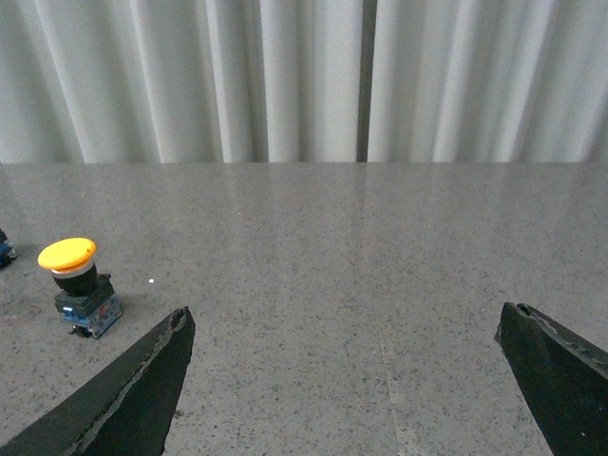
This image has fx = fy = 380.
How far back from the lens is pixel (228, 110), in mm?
645 mm.
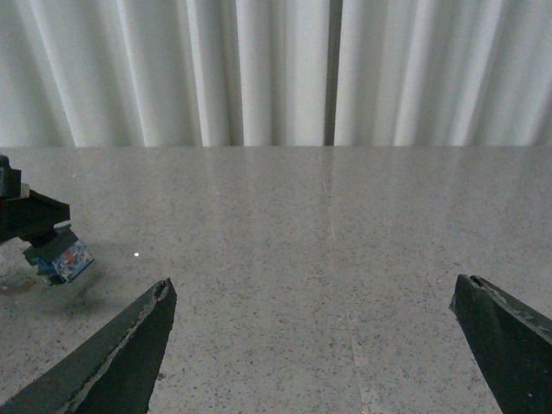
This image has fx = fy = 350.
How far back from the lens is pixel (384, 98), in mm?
664 mm.
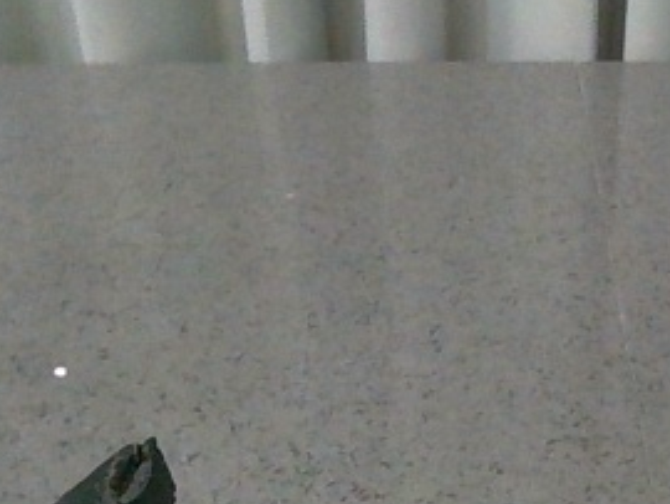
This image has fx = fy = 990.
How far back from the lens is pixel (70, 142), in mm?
587 mm.
